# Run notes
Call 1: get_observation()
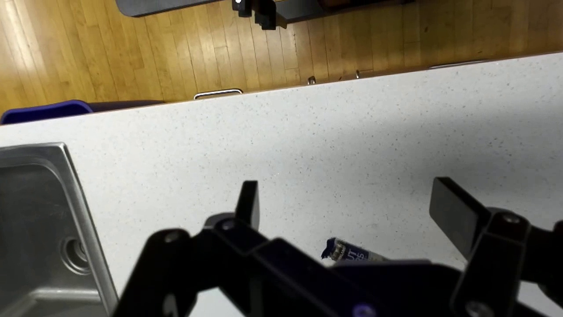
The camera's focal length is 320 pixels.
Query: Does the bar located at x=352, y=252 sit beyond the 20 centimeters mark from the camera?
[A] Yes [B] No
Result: A
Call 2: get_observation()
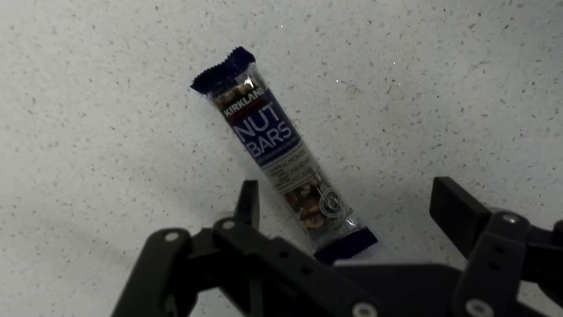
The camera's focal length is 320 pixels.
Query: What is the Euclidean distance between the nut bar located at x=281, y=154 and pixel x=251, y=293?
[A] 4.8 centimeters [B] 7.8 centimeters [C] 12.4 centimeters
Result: C
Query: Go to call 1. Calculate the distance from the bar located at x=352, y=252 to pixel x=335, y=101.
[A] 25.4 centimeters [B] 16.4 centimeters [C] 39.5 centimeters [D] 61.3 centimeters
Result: A
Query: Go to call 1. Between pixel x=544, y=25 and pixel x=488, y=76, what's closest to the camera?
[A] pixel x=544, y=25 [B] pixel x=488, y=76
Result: B
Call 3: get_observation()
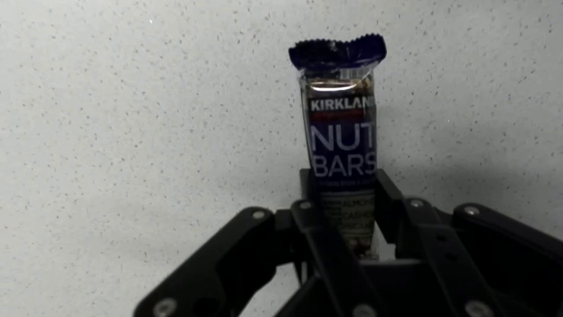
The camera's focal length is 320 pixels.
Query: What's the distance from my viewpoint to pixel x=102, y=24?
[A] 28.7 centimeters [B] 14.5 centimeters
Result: A
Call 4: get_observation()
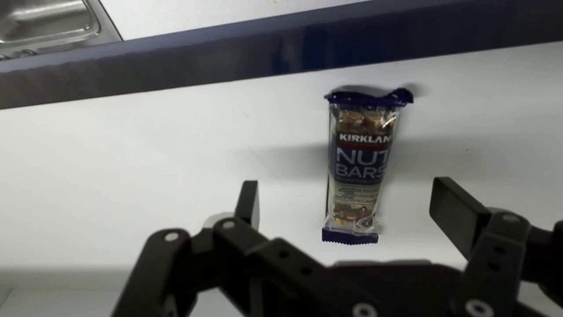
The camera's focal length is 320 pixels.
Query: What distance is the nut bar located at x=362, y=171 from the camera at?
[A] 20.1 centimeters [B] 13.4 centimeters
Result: A
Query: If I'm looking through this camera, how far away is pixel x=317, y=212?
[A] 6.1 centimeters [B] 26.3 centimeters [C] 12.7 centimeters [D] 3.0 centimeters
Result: B
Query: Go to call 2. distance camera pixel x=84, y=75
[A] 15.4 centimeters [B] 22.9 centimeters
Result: B
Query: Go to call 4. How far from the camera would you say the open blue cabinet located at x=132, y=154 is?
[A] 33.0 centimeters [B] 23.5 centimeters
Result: B
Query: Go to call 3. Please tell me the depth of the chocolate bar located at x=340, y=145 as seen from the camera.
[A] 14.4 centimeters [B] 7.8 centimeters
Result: A
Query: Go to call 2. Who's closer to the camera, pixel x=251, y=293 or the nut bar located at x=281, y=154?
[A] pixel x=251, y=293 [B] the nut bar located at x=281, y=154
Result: A
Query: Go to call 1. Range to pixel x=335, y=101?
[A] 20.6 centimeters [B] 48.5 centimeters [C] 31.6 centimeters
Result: B
